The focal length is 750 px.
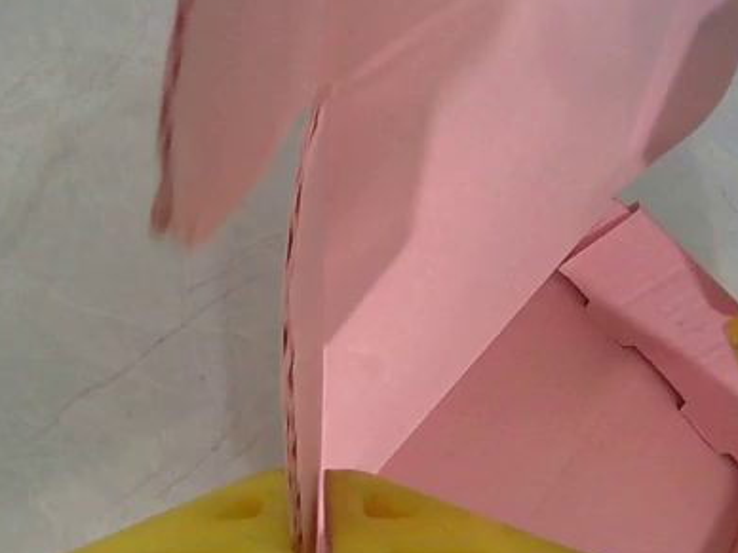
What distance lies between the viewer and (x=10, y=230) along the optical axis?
19.5 centimetres

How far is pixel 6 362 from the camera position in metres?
0.182

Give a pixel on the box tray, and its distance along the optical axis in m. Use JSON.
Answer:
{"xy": [603, 476], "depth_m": 0.238}

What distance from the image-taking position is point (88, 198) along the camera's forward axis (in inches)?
8.17

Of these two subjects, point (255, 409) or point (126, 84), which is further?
point (126, 84)

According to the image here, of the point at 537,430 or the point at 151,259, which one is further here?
the point at 537,430

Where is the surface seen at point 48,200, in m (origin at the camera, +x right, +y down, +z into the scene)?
(-0.090, -0.021, 0.202)

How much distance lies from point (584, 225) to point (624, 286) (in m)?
0.029

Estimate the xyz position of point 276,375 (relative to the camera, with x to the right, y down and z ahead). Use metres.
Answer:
(-0.026, 0.027, 0.209)

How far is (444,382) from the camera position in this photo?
0.224 metres

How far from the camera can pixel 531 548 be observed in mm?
73

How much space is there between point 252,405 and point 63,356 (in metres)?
0.051

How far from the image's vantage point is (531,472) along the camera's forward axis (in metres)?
0.229

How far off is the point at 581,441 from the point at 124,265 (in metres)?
0.148

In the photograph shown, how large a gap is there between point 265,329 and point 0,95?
10.4cm

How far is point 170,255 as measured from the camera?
21.1 centimetres

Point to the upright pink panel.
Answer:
[470, 59]

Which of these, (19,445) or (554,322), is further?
(554,322)

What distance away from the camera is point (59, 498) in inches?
6.92
